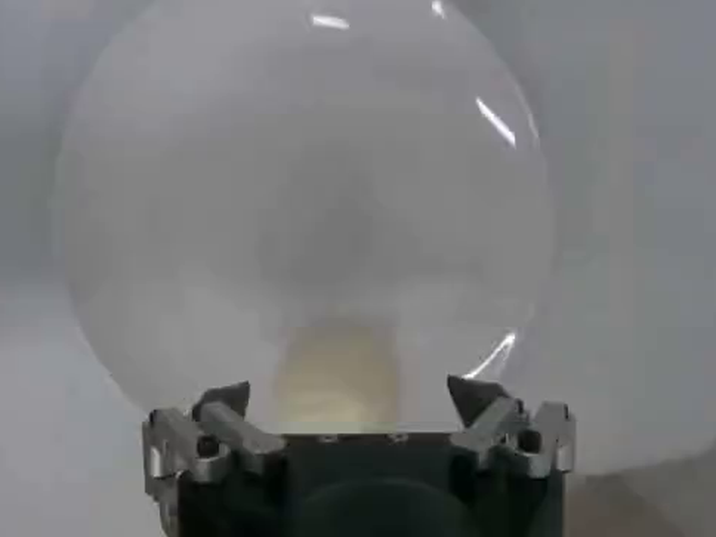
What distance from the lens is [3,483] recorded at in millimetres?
273

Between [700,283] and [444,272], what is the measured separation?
0.235m

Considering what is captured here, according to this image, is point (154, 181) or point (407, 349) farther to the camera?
point (407, 349)

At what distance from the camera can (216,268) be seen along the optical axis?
0.294 metres

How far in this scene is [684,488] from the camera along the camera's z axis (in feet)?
1.436

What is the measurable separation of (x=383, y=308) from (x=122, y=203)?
0.576ft

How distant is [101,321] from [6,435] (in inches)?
3.75

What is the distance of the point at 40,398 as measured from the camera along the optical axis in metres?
0.274

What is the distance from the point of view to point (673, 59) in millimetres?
383

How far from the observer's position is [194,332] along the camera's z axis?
292 millimetres

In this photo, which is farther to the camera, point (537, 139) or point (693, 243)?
point (693, 243)

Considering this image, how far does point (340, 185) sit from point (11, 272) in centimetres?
20.3

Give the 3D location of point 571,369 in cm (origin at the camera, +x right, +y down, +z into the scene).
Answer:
(16.6, 7.8, 38.4)

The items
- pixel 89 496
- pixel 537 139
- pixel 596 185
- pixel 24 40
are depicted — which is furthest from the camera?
pixel 596 185

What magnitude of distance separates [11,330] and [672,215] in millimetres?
477

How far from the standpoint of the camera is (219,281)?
296 millimetres

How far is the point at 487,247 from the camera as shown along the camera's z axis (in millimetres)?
342

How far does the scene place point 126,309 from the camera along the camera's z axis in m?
0.271

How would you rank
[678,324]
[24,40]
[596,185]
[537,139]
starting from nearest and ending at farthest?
[24,40]
[537,139]
[596,185]
[678,324]

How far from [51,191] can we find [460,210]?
25.7 cm

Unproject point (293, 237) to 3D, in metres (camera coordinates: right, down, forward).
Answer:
(-0.042, -0.020, 0.307)

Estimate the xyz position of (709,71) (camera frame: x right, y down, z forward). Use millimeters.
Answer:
(275, -154, 393)

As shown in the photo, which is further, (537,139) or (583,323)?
(583,323)
